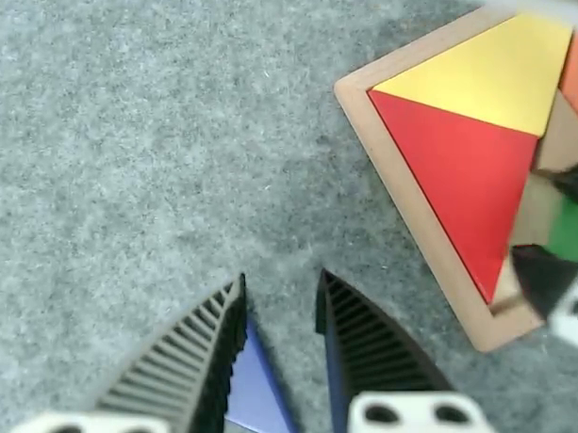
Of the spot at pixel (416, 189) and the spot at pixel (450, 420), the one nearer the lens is the spot at pixel (450, 420).
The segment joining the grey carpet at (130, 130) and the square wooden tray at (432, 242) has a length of fourteen centimetres.
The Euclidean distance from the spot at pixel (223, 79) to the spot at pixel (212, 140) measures three centimetres.
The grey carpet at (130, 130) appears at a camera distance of twenty centimetres.
